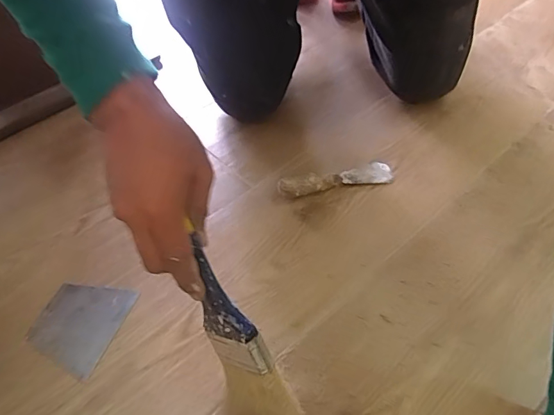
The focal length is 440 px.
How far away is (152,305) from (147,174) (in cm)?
23.6

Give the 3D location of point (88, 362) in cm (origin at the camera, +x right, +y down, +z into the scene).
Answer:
(-19.8, 16.3, 45.6)

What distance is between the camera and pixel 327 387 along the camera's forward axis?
423 mm

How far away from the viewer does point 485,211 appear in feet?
1.82

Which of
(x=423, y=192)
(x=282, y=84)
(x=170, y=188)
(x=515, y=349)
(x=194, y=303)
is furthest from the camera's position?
(x=282, y=84)

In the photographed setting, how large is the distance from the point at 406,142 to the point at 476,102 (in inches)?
6.47

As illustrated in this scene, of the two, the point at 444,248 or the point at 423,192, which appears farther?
the point at 423,192

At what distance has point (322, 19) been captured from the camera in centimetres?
97.5

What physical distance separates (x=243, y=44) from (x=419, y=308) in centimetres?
41.1

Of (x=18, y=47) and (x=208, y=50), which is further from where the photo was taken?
(x=18, y=47)

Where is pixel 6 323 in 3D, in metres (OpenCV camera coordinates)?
(-0.308, 0.132, 0.492)

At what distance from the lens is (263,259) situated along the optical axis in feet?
1.74

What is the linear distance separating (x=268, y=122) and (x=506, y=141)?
35.5 centimetres

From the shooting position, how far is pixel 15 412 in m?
0.43

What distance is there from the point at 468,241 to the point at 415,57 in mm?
262

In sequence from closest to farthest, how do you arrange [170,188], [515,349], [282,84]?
[170,188] < [515,349] < [282,84]

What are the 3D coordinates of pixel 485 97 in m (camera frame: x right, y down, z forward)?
(0.341, -0.180, 0.719)

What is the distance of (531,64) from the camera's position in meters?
0.76

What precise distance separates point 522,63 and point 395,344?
57.9 cm

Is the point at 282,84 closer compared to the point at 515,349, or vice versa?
the point at 515,349

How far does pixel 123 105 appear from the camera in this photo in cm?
32.6

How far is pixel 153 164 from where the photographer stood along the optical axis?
314mm

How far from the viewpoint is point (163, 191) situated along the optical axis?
0.31 metres
